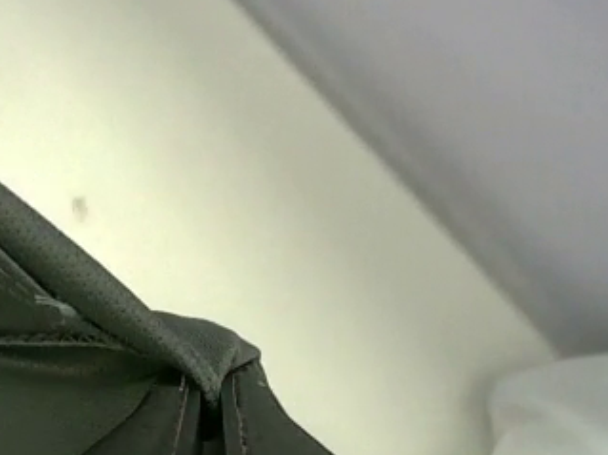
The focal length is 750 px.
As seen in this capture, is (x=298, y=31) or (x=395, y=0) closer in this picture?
(x=395, y=0)

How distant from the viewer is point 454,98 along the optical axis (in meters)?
0.65

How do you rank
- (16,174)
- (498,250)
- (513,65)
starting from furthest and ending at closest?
(498,250)
(513,65)
(16,174)

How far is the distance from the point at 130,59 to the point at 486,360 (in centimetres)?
38.9

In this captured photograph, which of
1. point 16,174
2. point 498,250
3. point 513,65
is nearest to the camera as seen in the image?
point 16,174

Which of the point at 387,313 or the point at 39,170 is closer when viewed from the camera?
the point at 39,170

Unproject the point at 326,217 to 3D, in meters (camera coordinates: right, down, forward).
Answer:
(0.018, -0.008, 0.635)

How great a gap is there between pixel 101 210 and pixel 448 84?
0.993 feet

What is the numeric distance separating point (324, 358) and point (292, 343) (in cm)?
2.7

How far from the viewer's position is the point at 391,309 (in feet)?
2.01

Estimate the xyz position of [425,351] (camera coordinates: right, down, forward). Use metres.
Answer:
(0.095, 0.098, 0.605)

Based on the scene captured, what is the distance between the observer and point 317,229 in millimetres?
625

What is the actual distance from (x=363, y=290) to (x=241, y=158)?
0.486 feet

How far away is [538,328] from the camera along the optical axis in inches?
26.04

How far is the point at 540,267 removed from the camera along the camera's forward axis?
2.187 ft

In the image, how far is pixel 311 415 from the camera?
539 mm

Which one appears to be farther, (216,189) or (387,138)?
(387,138)

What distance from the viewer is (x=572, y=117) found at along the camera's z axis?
0.59 meters

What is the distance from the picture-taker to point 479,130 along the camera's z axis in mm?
645

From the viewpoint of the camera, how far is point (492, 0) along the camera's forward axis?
587 mm

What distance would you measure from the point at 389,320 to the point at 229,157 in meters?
0.19

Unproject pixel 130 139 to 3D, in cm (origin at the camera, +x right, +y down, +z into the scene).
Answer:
(-14.0, -7.1, 59.9)

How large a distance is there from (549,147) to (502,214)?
7.9 centimetres
